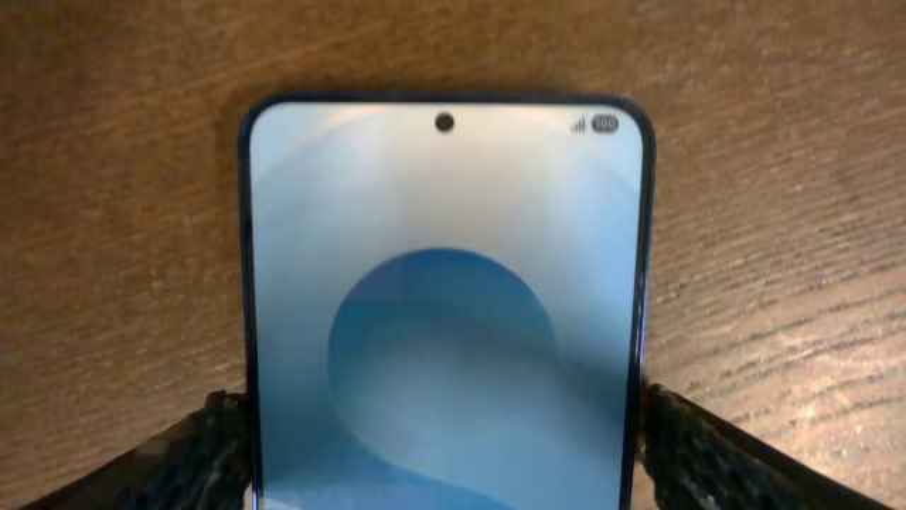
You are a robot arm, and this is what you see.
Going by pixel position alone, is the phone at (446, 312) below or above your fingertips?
above
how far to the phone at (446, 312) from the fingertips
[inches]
1.0
